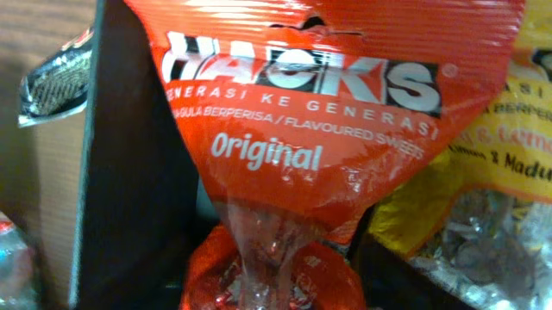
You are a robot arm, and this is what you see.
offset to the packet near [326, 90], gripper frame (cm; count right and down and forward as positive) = [+2, -5, +1]
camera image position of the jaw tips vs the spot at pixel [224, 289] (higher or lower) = higher
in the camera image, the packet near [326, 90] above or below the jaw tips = above
